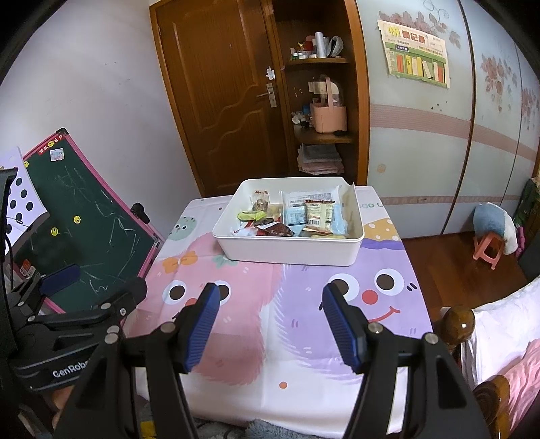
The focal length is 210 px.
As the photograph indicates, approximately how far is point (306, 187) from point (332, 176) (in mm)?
784

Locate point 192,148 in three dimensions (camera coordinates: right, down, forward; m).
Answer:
(-0.669, -0.720, 1.571)

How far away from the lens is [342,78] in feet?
2.603

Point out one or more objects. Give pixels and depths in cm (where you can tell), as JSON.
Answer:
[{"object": "bed", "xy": [500, 338]}, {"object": "cartoon-print cloth", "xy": [304, 321], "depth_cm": 34.3}, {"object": "white bin", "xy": [290, 252], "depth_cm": 41.2}]

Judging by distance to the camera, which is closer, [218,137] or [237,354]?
[237,354]

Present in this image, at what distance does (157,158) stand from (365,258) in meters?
1.398

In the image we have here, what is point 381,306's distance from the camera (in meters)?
0.331

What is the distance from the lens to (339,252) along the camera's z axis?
0.384 m

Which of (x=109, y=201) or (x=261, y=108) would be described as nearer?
(x=109, y=201)

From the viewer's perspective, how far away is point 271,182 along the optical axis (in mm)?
581

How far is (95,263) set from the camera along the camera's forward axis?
51.1 cm

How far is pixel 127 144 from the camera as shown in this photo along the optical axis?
91.3 centimetres

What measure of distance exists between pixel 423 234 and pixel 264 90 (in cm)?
155.9

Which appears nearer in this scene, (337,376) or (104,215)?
(337,376)

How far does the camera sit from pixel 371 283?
1.223ft

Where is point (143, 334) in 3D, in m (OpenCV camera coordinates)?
(-0.283, 0.224, 0.353)

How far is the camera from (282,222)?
1.640 feet

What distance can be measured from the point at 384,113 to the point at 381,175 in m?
0.344
